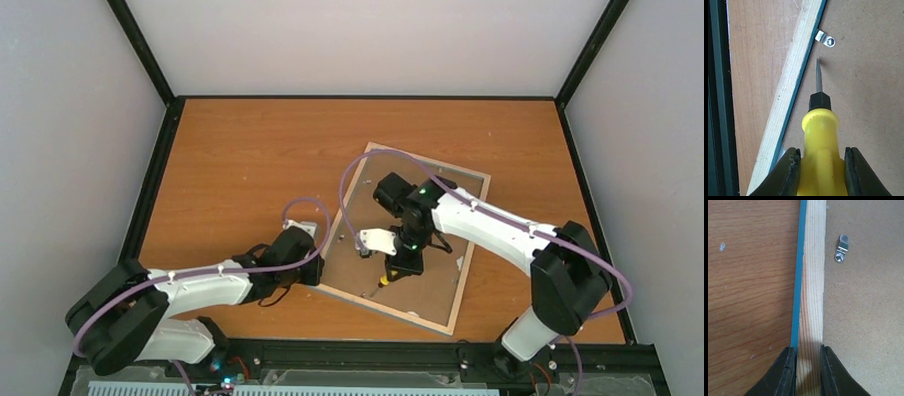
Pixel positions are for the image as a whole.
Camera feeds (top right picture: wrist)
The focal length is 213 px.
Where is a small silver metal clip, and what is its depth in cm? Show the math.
Pixel: (826, 39)
Edge pixels: (817, 34), (835, 45)
Apparent span = sqrt((835 - 817)^2 + (45 - 34)^2) = 21 px
True span: about 1.7 cm
Depth = focal length * true span / apparent span = 213 * 1.7 / 21 = 17.2 cm
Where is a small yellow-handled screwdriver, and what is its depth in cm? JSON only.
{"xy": [818, 133], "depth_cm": 9.8}
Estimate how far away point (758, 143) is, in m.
0.207
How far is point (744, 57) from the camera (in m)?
0.195
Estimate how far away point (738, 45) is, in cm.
19.4
